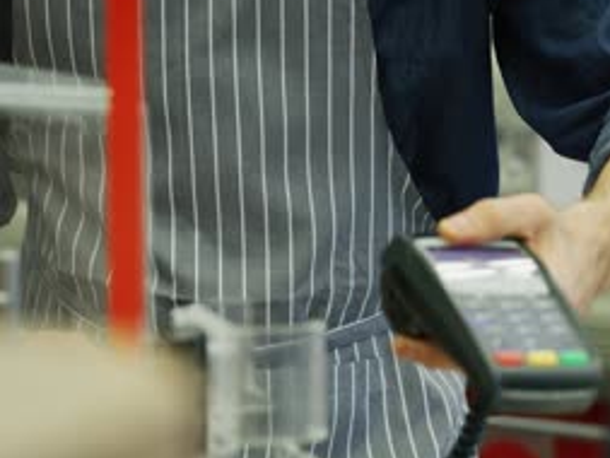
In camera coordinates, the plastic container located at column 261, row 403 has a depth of 1.47 metres.
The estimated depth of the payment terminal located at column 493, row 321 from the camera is 1.67 metres.
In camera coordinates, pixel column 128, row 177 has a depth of 1.50 metres.
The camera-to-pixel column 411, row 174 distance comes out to 2.26 metres.
